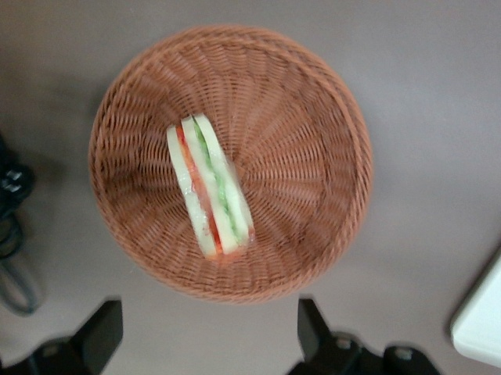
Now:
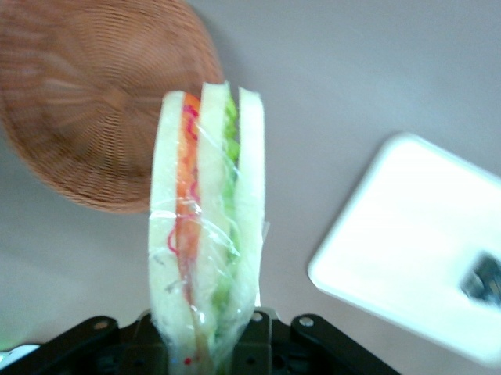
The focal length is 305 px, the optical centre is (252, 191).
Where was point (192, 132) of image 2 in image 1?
moved
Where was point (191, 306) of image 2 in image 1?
moved
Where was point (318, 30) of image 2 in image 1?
[463, 70]
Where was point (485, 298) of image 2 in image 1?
out of view
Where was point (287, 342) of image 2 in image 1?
on the gripper
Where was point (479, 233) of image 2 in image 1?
out of view
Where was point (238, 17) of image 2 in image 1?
[368, 66]
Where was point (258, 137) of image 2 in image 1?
moved
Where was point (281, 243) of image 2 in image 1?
[416, 307]
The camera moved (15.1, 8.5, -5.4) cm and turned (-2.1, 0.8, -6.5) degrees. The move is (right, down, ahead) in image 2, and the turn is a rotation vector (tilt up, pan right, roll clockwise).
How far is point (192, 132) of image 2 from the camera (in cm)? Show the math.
Same point in image 1: it moved, so can't triangulate
Depth ≈ 11.8 cm
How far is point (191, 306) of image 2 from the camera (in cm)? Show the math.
Same point in image 1: it moved, so can't triangulate
Depth ≈ 10.0 cm
